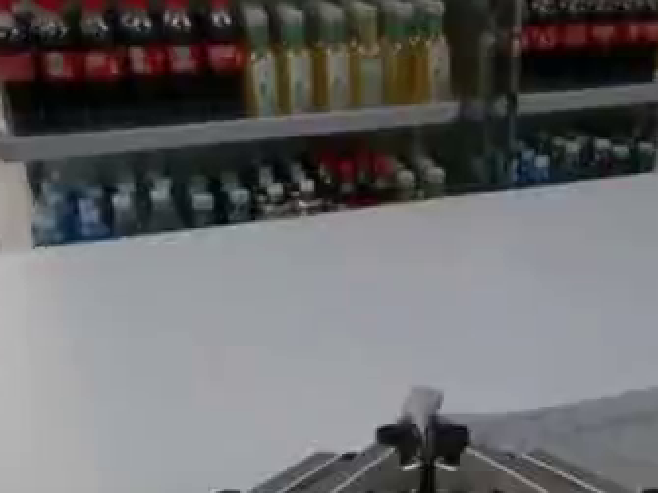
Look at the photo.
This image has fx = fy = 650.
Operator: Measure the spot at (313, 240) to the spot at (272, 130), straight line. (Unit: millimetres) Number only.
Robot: 786
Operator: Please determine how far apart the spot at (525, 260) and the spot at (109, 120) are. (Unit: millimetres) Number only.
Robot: 970
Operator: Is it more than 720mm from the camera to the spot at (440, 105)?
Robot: yes
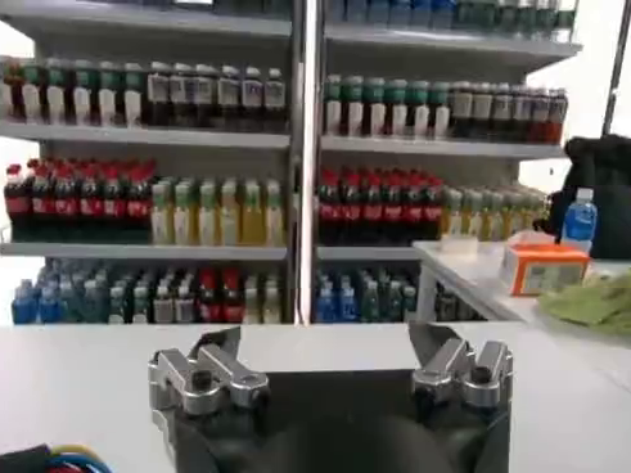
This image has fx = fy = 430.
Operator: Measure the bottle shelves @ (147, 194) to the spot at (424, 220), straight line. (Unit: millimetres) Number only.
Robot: 916
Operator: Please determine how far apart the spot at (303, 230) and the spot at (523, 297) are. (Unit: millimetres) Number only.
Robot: 620
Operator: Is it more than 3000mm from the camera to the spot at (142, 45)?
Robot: no
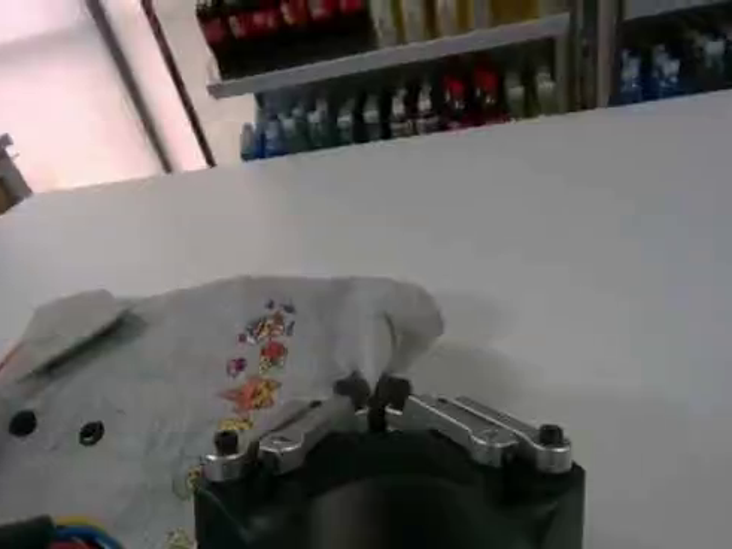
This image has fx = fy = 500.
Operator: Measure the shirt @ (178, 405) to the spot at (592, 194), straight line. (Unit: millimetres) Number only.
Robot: 317
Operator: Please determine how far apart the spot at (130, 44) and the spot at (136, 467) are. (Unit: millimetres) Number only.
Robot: 2116
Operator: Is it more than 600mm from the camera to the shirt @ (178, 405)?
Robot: no
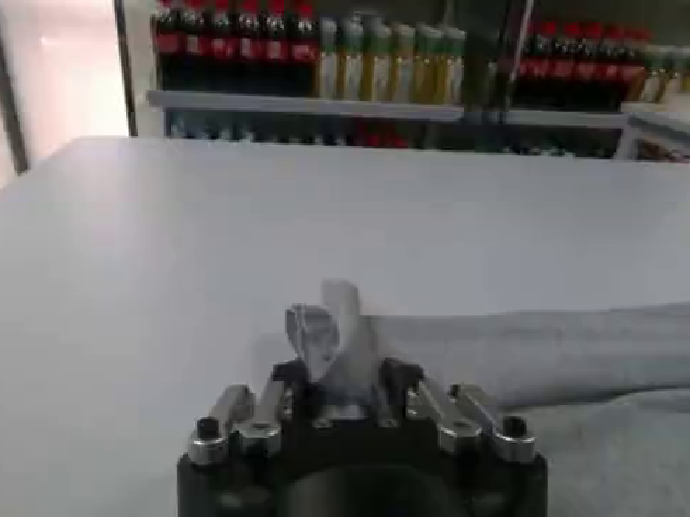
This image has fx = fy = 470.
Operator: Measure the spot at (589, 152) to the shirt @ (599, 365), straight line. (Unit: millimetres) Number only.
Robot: 1645
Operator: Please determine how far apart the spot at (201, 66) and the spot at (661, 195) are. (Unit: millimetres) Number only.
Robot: 1110
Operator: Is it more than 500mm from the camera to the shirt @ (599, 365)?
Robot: no
